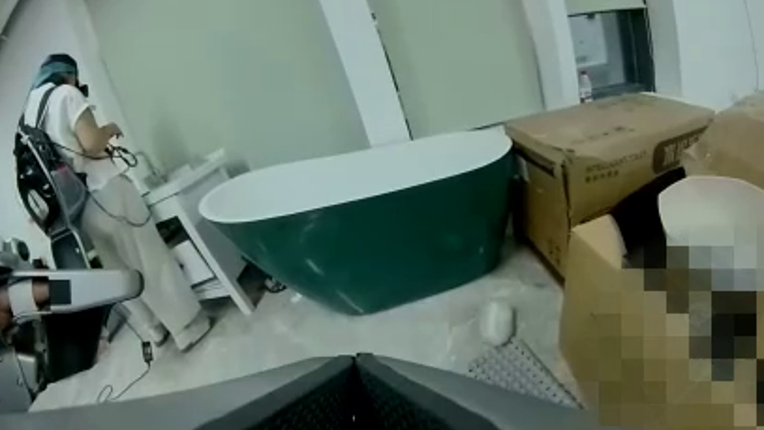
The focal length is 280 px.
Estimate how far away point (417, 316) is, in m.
1.076
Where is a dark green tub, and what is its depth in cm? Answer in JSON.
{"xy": [378, 230], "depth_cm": 91.7}
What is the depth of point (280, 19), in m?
1.302
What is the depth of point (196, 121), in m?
1.590
